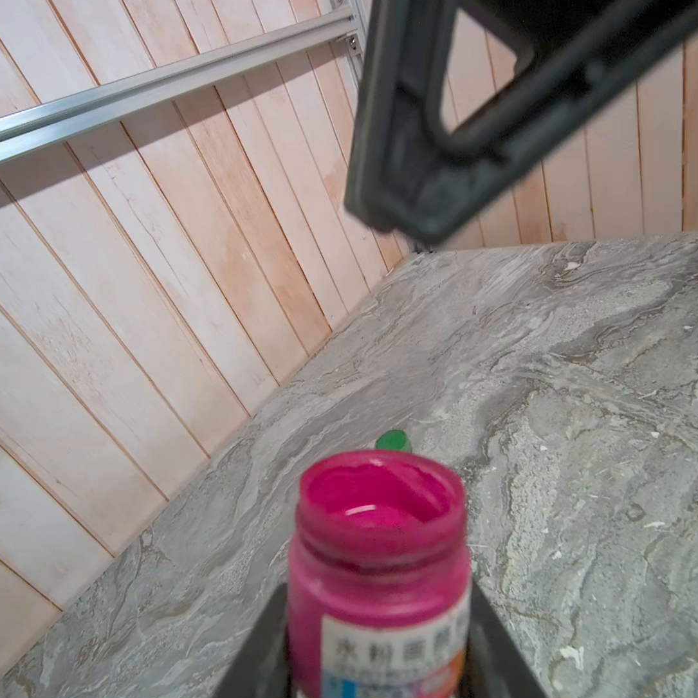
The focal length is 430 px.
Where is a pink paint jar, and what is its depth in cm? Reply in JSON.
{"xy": [370, 669], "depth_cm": 6.6}
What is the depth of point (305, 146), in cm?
65.3
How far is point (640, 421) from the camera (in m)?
0.36
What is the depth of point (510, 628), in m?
0.28
